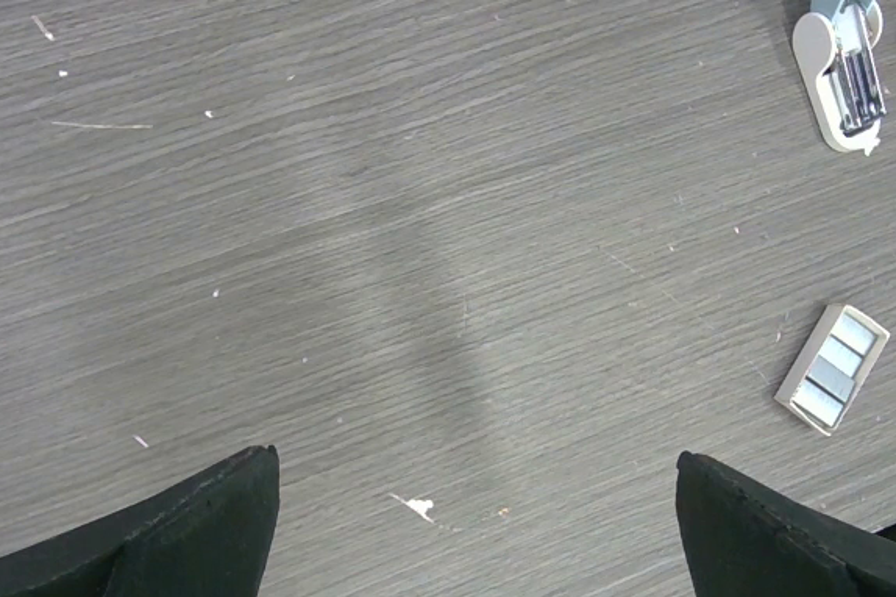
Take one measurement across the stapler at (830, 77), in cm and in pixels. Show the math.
True size ≈ 3.2 cm
Opposite edges: (803, 78), (878, 76)
Size in pixels = √((878 - 803)² + (78 - 76)²) = 75 px
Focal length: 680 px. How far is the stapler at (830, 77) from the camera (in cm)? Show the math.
Depth = focal length · true size / size in pixels = 680 · 3.2 / 75 = 29.0 cm
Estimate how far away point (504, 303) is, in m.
0.303
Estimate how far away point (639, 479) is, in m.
0.323
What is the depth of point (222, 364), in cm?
28.4
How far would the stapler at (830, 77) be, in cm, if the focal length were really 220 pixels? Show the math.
Depth = focal length · true size / size in pixels = 220 · 3.2 / 75 = 9.4 cm
